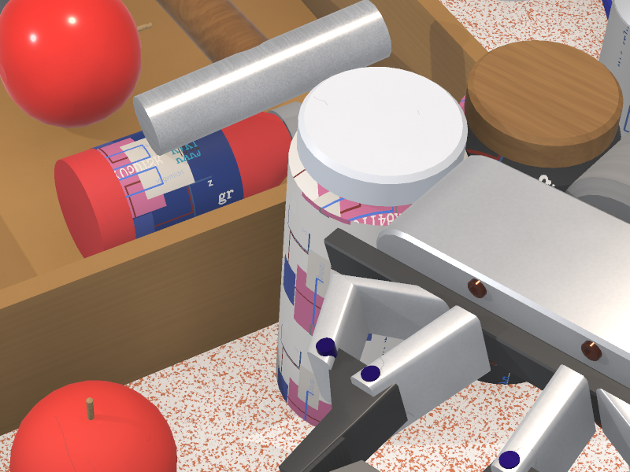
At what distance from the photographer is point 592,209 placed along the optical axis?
0.396m

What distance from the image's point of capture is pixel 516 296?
38.2cm

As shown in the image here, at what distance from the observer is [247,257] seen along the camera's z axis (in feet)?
2.234

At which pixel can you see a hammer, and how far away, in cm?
[252,67], 70.2 cm

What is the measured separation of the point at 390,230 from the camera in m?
0.409

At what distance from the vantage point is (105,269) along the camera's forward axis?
0.639 m

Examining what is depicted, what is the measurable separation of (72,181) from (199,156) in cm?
5.5

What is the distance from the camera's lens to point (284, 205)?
0.670 m

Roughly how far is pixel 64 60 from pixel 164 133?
0.079 m

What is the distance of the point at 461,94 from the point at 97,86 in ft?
0.535

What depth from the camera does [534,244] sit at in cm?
39.2

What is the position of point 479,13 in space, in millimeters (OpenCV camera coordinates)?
(86, -115, 873)

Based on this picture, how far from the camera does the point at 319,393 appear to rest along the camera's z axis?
2.175 feet

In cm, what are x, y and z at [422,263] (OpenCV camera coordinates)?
(2.6, 0.7, 40.6)

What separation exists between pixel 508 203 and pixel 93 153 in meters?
0.341

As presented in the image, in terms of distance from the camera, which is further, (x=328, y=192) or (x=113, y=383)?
(x=113, y=383)

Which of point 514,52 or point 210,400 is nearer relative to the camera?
point 514,52

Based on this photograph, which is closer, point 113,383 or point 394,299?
point 394,299
